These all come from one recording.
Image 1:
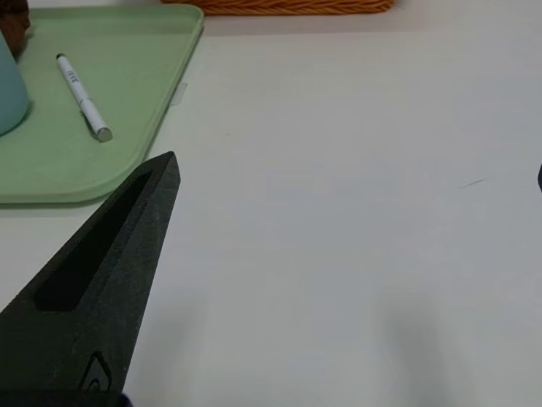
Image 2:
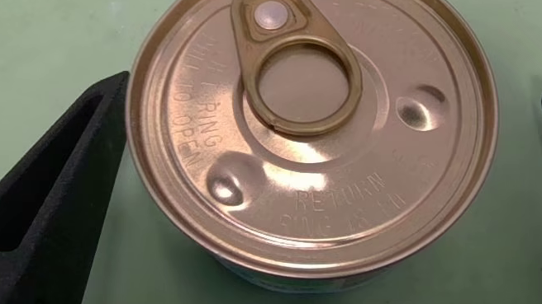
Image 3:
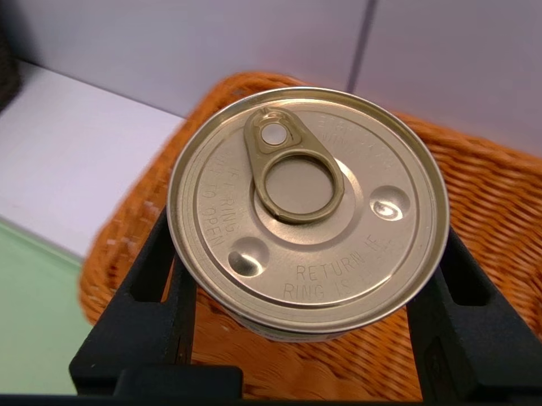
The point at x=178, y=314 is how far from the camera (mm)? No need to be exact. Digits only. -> 81
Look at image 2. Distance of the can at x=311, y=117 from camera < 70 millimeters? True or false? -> False
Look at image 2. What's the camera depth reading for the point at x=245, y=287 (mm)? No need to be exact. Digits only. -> 120
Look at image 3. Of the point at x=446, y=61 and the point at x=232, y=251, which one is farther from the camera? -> point at x=446, y=61
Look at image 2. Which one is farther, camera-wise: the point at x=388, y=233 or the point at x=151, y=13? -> point at x=151, y=13
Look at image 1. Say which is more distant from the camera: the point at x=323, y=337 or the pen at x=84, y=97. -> pen at x=84, y=97
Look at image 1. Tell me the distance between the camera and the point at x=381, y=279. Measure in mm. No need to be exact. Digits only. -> 223
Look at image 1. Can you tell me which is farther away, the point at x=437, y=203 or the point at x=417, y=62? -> point at x=417, y=62
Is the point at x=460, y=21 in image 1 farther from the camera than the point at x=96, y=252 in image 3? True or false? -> True
